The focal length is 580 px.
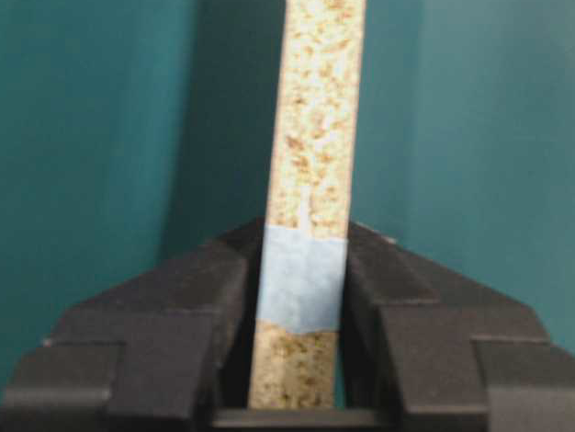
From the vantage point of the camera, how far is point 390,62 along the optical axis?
166 millimetres

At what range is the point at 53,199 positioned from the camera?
0.189 metres

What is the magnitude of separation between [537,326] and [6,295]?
0.168m

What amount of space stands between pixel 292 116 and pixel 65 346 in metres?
0.063

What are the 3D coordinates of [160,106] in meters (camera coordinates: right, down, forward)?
(-0.040, -0.035, 0.183)

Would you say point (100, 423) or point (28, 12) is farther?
point (28, 12)

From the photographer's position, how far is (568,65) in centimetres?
15.4

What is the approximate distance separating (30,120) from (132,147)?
40 millimetres

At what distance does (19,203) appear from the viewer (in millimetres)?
192

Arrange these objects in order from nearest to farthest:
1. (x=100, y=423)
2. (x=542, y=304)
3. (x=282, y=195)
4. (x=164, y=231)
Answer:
(x=100, y=423), (x=282, y=195), (x=542, y=304), (x=164, y=231)

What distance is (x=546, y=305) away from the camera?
0.492 feet

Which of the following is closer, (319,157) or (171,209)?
(319,157)

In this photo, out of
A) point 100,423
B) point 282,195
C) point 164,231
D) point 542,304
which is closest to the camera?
point 100,423

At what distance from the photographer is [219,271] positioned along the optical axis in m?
0.098

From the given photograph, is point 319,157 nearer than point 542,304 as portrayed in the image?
Yes

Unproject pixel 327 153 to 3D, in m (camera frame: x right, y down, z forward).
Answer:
(0.008, -0.012, 0.115)

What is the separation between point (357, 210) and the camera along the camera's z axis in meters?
0.164

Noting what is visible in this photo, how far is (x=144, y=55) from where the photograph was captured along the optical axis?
0.608 feet

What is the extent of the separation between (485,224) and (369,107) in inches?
1.78

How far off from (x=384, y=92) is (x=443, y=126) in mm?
19

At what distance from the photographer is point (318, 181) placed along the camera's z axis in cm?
11.5

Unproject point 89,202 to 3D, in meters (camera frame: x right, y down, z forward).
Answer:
(-0.063, -0.004, 0.186)

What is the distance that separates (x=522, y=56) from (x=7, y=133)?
16.3 centimetres
